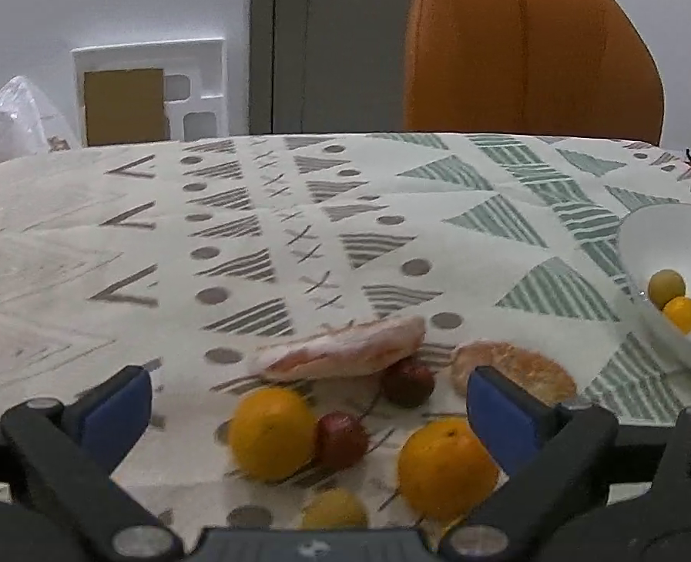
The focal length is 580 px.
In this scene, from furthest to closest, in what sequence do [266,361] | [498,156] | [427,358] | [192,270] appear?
[498,156] → [192,270] → [427,358] → [266,361]

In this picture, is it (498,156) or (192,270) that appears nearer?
(192,270)

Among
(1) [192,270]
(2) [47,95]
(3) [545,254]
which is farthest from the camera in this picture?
(2) [47,95]

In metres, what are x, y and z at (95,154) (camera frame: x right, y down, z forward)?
(-0.224, -0.111, 0.469)

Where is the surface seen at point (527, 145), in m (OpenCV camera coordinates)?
(0.184, -0.133, 0.543)

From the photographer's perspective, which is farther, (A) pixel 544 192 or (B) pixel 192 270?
(A) pixel 544 192

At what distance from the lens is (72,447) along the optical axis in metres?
0.079

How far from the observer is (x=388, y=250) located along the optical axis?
14.25 inches

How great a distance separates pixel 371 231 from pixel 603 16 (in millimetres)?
689

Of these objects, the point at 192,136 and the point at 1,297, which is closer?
the point at 1,297

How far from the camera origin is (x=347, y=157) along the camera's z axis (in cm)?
48.5

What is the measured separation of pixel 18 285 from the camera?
12.32 inches

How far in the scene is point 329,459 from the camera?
0.232 metres

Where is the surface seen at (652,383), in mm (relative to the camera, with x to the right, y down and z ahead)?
(172, 59, 284)

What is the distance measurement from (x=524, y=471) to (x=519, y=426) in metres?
0.035

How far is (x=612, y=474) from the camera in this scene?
9.1 cm

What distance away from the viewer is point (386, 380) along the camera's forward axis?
26.9 centimetres

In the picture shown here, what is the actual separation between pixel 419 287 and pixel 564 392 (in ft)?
0.372

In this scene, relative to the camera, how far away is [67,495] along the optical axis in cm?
6.7

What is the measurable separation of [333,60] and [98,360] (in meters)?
1.541

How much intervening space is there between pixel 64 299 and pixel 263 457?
0.169m

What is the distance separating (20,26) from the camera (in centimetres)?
136.3

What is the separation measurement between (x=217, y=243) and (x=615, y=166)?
1.302 ft
